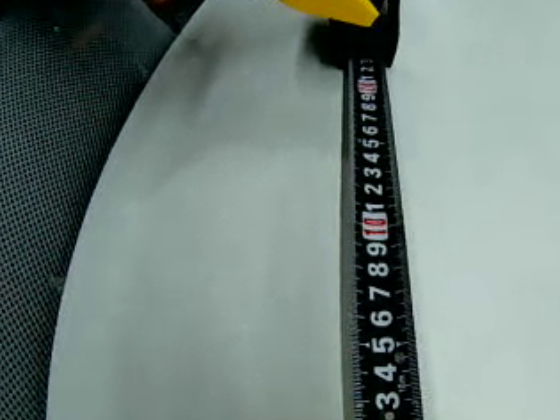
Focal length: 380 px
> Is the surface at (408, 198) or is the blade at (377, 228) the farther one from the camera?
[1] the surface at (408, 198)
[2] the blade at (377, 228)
1
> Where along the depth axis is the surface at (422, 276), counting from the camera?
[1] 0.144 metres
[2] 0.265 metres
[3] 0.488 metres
1
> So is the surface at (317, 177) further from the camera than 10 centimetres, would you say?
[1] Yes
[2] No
1
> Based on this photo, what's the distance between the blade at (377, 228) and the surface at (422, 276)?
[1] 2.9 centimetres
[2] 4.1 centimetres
1
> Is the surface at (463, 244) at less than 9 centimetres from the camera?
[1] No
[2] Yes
1
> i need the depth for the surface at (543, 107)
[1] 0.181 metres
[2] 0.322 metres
1
